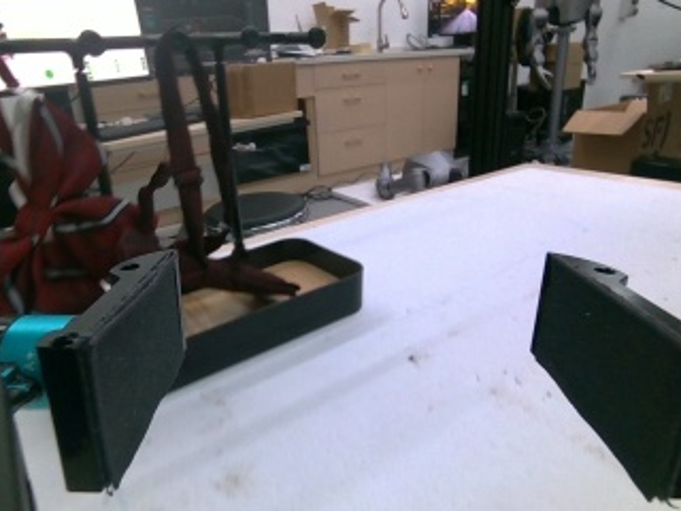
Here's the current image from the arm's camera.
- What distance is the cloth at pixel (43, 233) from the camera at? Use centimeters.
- 23.9 cm.
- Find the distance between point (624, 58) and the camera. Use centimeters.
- 390.9 cm.
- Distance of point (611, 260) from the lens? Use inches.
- 15.6 in.
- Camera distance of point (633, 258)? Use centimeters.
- 39.7 cm.
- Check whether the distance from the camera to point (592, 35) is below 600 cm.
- Yep.
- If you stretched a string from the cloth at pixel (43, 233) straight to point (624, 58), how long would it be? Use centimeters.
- 471.4 cm.
